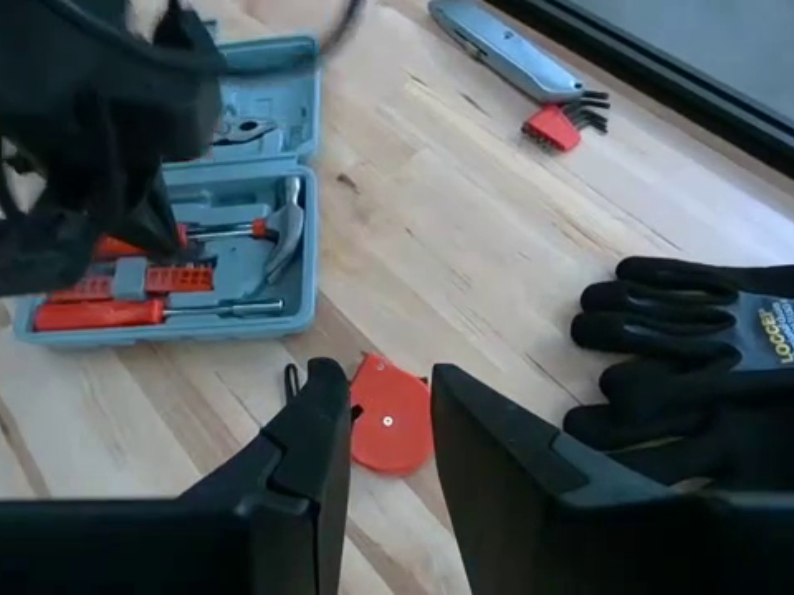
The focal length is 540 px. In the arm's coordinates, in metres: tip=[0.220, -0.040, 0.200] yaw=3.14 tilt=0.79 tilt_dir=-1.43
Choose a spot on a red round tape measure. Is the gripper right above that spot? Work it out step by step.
Red round tape measure: at (386, 433)
Going straight down, the gripper lands at: (419, 486)
Offset right in the image ≈ -0.016 m
Offset up in the image ≈ 0.027 m
Image right, in the arm's axes = (cos(yaw), sin(yaw)) = (cos(3.14), sin(3.14)) = (-1.000, 0.002)
Image up, in the arm's axes = (-sin(yaw), cos(yaw)) = (-0.002, -1.000)
Move = offset right × image right + offset up × image up = -0.016 × (-1.000, 0.002) + 0.027 × (-0.002, -1.000) = (0.016, -0.027) m
Target = tip + move = (0.220, -0.040) + (0.016, -0.027) = (0.236, -0.067) m
Length of the move = √(0.016² + (-0.027)²) = 0.031 m
Lined up (within 0.02 m)? 0.031 ≥ 0.02, so no
